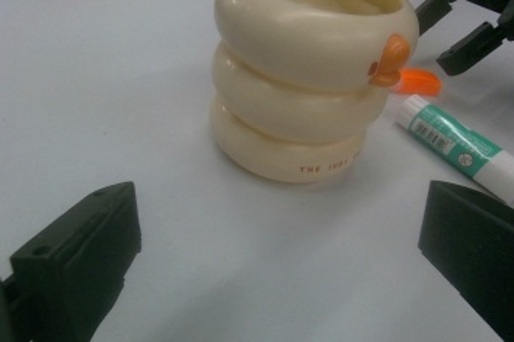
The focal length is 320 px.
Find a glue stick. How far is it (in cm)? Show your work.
Location: (485, 163)
Edge pixels: (454, 165), (476, 132)
Apparent size = √((476 - 454)² + (165 - 132)²) = 40 px
Physical size ≈ 2.6 cm
Depth = focal length · physical size / apparent size = 320 · 2.6 / 40 = 20.8 cm
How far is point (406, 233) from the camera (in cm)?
18.3
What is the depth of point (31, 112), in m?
0.21
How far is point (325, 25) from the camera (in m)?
0.13
